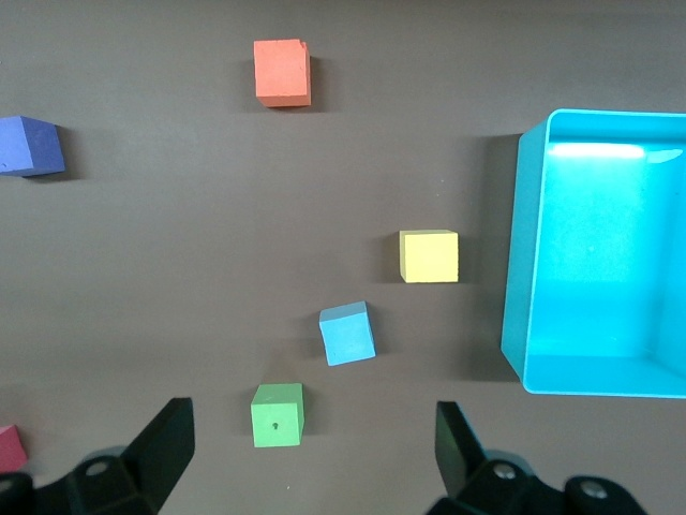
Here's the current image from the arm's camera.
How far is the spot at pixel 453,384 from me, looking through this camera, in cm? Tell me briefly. Around 58.6 centimetres.
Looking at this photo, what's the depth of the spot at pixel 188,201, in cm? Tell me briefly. Estimated at 55.5 centimetres.
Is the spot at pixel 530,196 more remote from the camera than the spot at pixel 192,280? no
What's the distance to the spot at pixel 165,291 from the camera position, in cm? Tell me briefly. The spot at pixel 165,291 sits about 57.4 centimetres away.
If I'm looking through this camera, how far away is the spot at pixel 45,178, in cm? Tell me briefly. Estimated at 55.4 centimetres.
